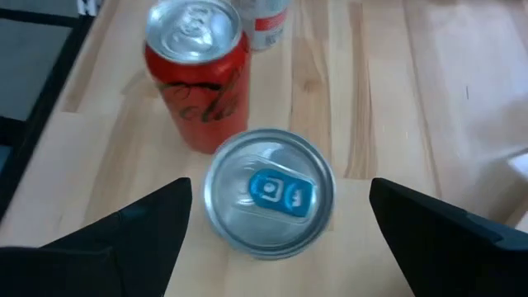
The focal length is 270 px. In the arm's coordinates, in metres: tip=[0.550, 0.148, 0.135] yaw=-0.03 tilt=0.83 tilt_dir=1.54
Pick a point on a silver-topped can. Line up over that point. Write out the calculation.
Silver-topped can: pixel (270, 184)
Spot straight below the gripper: (288, 192)
Error right in the picture ≈ -0.007 m
Error up in the picture ≈ 0.002 m
Picture right, in the arm's axes = (cos(yaw), sin(yaw)) = (cos(-0.03), sin(-0.03)) = (1.000, -0.030)
Picture up, in the arm's axes = (-sin(yaw), cos(yaw)) = (0.030, 1.000)
Move = error right * picture right + error up * picture up = -0.007 * (1.000, -0.030) + 0.002 * (0.030, 1.000) = (-0.007, 0.002) m
Target = tip + move = (0.550, 0.148) + (-0.007, 0.002) = (0.543, 0.150) m
Distance to move = sqrt((-0.007)^2 + 0.002^2) = 0.007 m
Lined up already (within 0.02 m)? 0.007 < 0.02, so yes
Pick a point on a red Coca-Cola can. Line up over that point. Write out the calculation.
Red Coca-Cola can: pixel (196, 44)
Spot straight below the gripper: (288, 192)
Error right in the picture ≈ -0.046 m
Error up in the picture ≈ 0.083 m
Picture right, in the arm's axes = (cos(yaw), sin(yaw)) = (cos(-0.03), sin(-0.03)) = (1.000, -0.030)
Picture up, in the arm's axes = (-sin(yaw), cos(yaw)) = (0.030, 1.000)
Move = error right * picture right + error up * picture up = -0.046 * (1.000, -0.030) + 0.083 * (0.030, 1.000) = (-0.044, 0.084) m
Target = tip + move = (0.550, 0.148) + (-0.044, 0.084) = (0.506, 0.232) m
Distance to move = sqrt((-0.044)^2 + 0.084^2) = 0.095 m
Lined up already (within 0.02 m)? 0.095 >= 0.02, so no
